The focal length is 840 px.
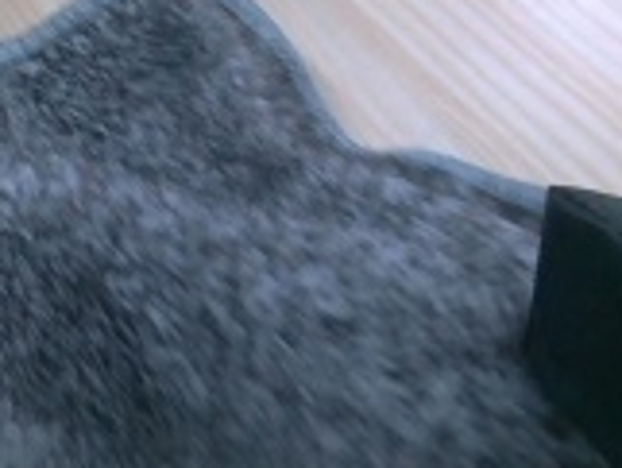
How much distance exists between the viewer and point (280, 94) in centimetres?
13.0

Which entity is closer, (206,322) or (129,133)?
(206,322)

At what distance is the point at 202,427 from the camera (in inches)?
3.52

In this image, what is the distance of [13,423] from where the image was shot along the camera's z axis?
0.301 feet

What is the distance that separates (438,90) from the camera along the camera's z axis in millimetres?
188

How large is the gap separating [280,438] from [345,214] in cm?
3.0

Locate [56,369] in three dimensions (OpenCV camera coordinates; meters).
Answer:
(-0.029, 0.015, 0.093)

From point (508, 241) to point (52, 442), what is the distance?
5.7cm

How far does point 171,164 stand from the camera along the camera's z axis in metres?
0.11

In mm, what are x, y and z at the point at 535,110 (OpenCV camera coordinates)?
(46, -26, 187)

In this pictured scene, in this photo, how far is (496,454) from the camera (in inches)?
3.51

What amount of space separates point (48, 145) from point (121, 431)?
4.3cm

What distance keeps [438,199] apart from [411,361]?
2.5 cm

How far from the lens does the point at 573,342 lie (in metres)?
0.09

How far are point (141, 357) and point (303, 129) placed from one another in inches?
1.85

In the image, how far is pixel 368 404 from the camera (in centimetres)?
9.0

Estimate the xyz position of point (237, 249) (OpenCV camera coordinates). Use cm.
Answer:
(-0.9, 0.2, 10.0)

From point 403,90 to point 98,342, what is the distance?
11.3 cm

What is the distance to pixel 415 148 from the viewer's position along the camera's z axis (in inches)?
6.95
